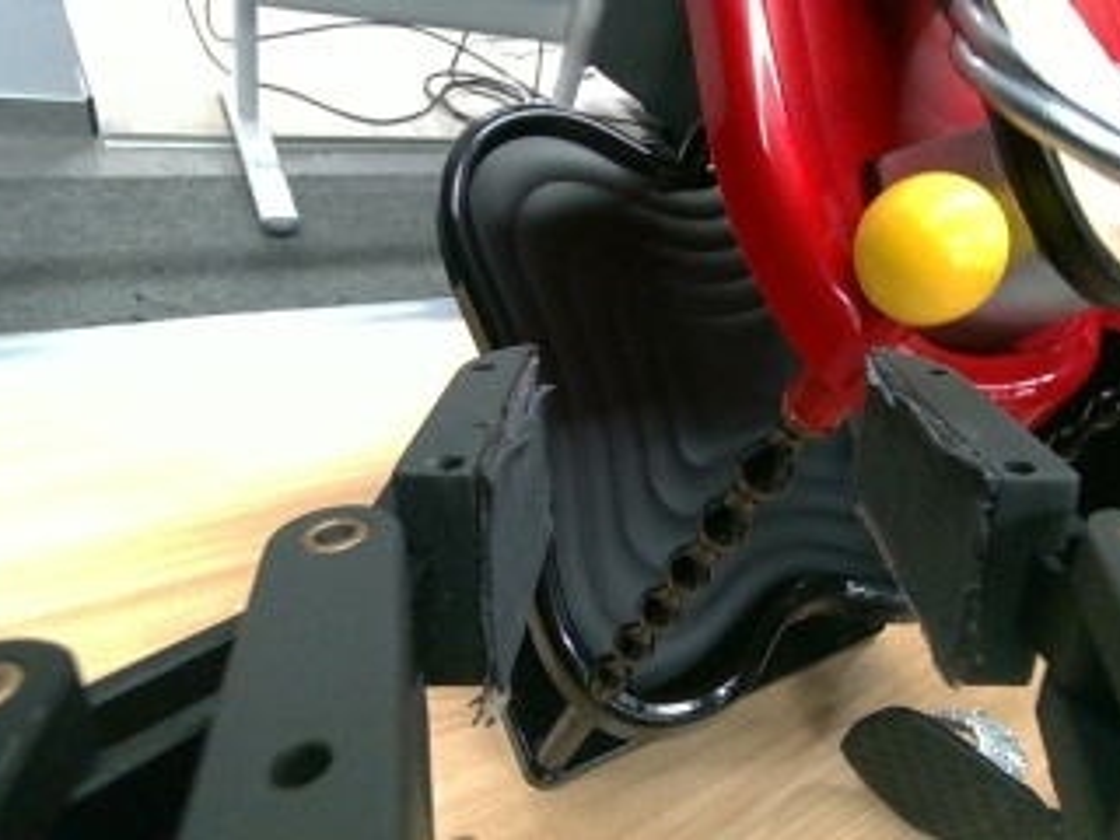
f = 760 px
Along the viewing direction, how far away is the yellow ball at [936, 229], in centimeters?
Close to 15.2 centimeters.
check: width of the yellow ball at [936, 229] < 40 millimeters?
yes
